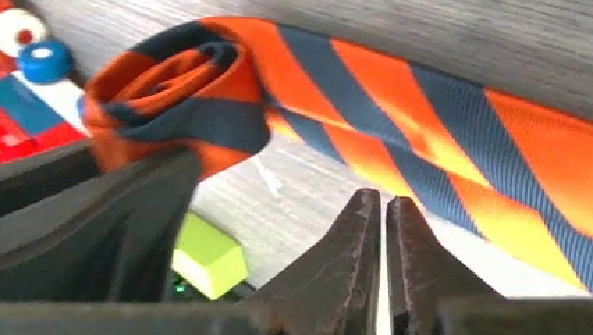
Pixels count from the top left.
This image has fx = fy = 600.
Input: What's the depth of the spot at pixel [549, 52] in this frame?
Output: 5.3 inches
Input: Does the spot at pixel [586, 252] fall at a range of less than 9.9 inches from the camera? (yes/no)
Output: yes
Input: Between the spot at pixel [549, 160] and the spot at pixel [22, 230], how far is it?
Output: 4.9 inches
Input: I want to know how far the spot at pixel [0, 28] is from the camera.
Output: 14.7 inches
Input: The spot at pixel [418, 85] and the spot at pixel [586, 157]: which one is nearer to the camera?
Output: the spot at pixel [586, 157]
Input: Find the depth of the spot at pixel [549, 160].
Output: 5.5 inches
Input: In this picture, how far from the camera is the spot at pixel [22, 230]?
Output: 5.8 inches
